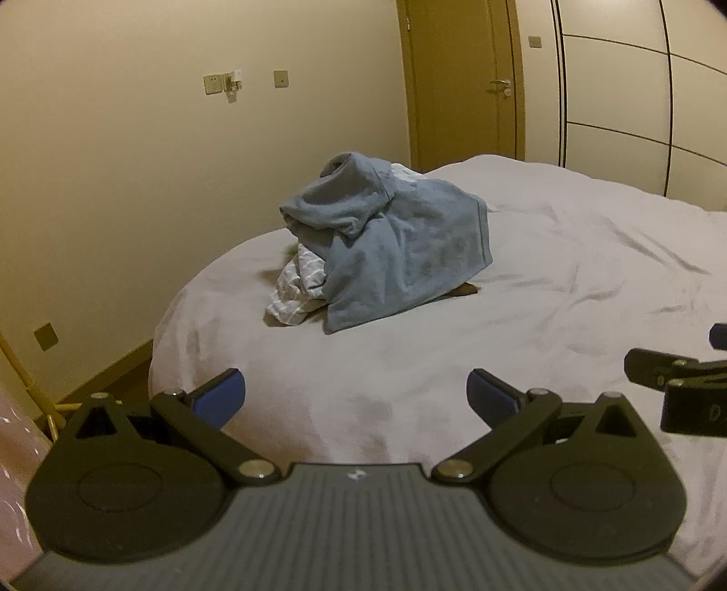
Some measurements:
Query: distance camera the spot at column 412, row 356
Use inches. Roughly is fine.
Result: ~15 in
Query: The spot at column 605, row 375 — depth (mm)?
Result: ~319 mm
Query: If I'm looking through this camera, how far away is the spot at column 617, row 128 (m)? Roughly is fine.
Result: ~1.62 m
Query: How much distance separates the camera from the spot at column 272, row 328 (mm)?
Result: ~458 mm
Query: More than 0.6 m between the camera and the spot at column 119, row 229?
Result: yes
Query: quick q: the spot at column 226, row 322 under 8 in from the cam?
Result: no
